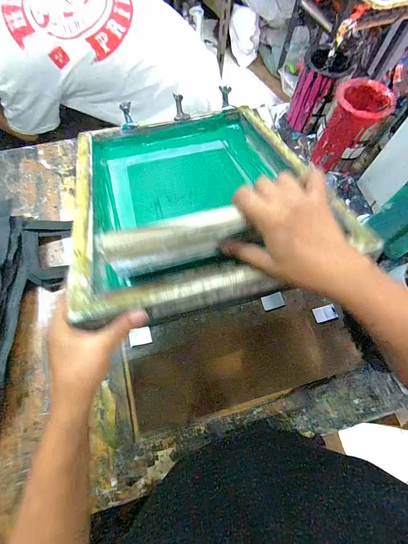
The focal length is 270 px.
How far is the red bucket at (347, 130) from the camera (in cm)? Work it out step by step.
Edge pixels: (310, 160), (386, 87)
Physical size: about 23.0 cm
Size in pixels = sqrt((386 - 310)^2 + (160 - 87)^2) = 105 px
Distance from the camera = focal length * physical size / size in pixels = 270 * 23.0 / 105 = 59.1 cm
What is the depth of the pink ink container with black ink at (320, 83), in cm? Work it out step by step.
Edge pixels: (342, 51), (289, 127)
Physical size: about 22.0 cm
Size in pixels = sqrt((342 - 289)^2 + (127 - 51)^2) = 93 px
Distance from the camera = focal length * physical size / size in pixels = 270 * 22.0 / 93 = 63.9 cm
